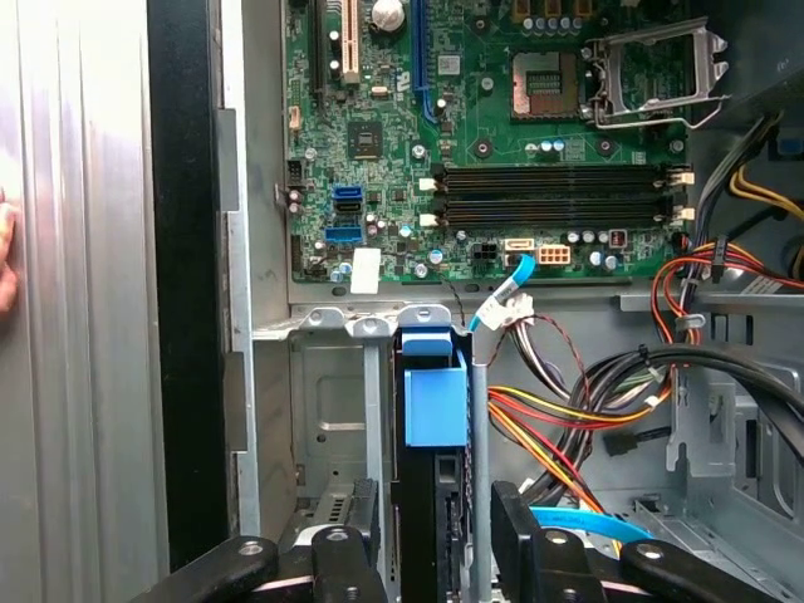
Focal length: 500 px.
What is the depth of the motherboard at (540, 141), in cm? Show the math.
True size: about 24.2 cm
Endpoints: (288, 141), (686, 141)
Size in pixels = 686 - 288 = 398 px
Distance = focal length * true size / size in pixels = 500 * 24.2 / 398 = 30.4 cm
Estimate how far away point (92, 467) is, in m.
0.330
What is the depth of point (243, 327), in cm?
15.6
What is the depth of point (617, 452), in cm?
32.0
